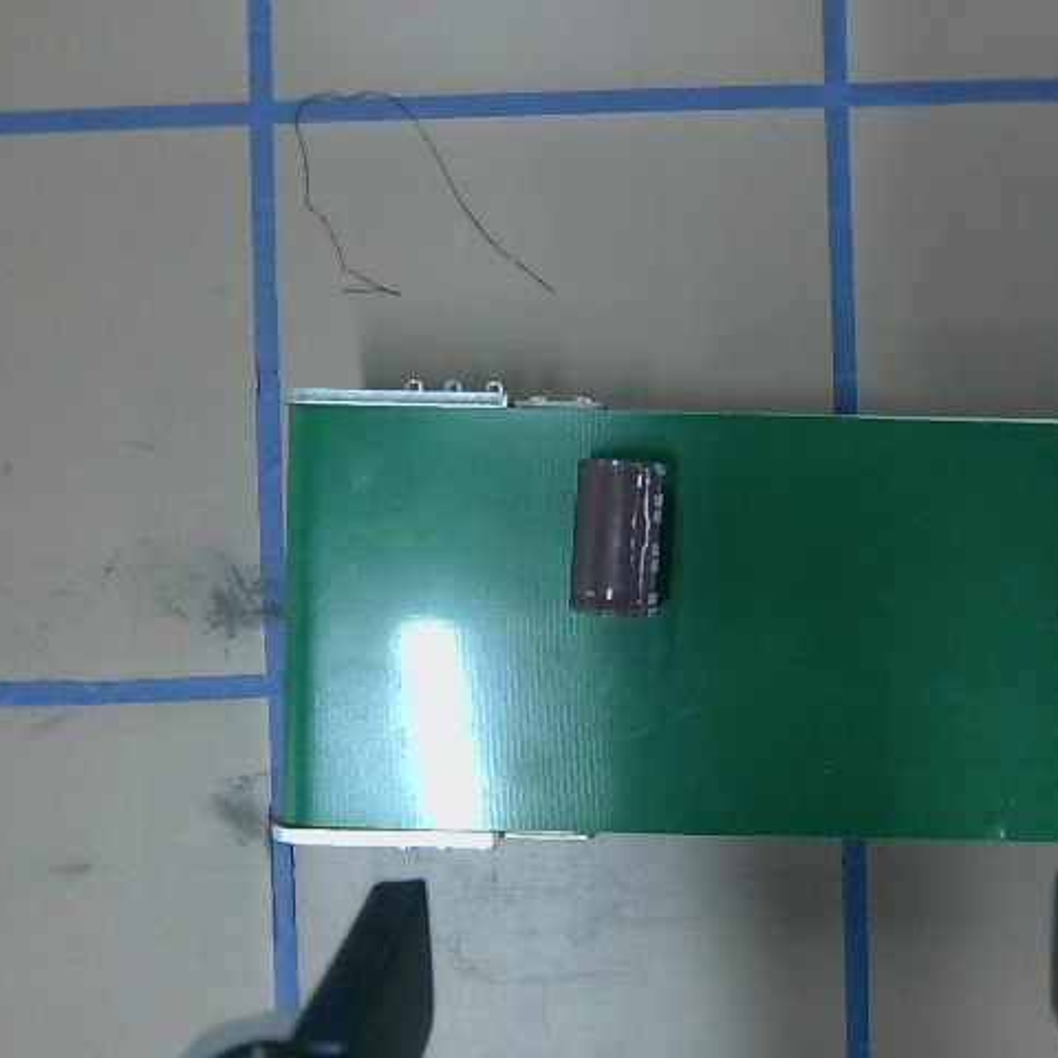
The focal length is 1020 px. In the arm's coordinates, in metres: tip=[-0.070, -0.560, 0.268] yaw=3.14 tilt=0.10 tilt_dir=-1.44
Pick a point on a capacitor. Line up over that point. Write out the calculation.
Capacitor: pixel (620, 490)
Where the gripper would land: (697, 690)
Error right in the image ≈ -0.026 m
Error up in the image ≈ 0.072 m
Image right, in the arm's axes = (cos(yaw), sin(yaw)) = (cos(3.14), sin(3.14)) = (-1.000, 0.002)
Image up, in the arm's axes = (-sin(yaw), cos(yaw)) = (-0.002, -1.000)
Move = error right × image right + error up × image up = -0.026 × (-1.000, 0.002) + 0.072 × (-0.002, -1.000) = (0.026, -0.072) m
Goal = tip + move = (-0.070, -0.560) + (0.026, -0.072) = (-0.044, -0.632) m
Length of the move = √(0.026² + (-0.072)²) = 0.077 m
Lined up before the move (within 0.02 m)? 0.077 ≥ 0.02, so no
